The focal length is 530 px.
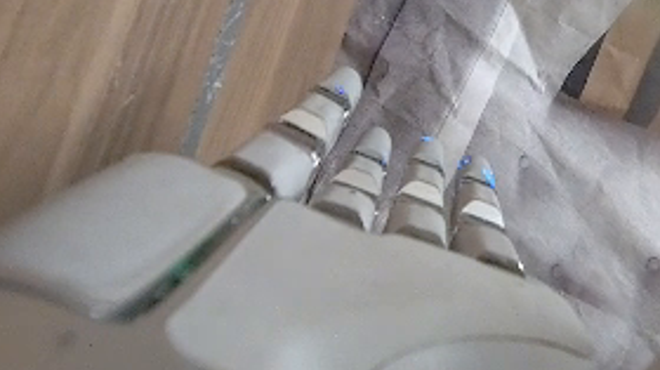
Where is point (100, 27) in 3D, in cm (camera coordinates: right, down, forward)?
(-6.7, -4.6, 17.8)

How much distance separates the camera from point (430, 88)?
48.9 cm

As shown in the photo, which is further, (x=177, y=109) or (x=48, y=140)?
(x=177, y=109)

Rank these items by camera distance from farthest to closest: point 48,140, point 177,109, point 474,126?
point 474,126 → point 177,109 → point 48,140

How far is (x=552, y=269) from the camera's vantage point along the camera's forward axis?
47.7 cm

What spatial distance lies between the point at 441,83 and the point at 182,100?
11.82 inches

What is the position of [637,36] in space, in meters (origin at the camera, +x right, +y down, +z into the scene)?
(0.298, -0.132, 0.450)

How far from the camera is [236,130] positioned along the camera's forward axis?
31.8 centimetres

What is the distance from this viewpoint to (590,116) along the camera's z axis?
488mm

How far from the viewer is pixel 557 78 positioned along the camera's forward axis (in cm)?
49.1

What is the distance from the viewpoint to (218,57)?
0.26m

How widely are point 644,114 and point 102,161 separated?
47.3 centimetres

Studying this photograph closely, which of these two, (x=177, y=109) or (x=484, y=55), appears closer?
(x=177, y=109)

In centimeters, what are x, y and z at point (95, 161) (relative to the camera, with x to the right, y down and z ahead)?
(-7.5, -0.9, 20.4)

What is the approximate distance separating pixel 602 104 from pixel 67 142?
462 millimetres

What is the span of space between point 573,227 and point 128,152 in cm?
40.0

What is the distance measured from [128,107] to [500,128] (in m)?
0.36

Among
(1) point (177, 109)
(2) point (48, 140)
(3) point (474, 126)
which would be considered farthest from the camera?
(3) point (474, 126)

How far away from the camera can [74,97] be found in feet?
0.59

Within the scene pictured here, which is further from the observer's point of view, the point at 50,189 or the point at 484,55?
the point at 484,55

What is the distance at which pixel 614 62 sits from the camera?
46.7cm

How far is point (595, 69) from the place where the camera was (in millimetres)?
476
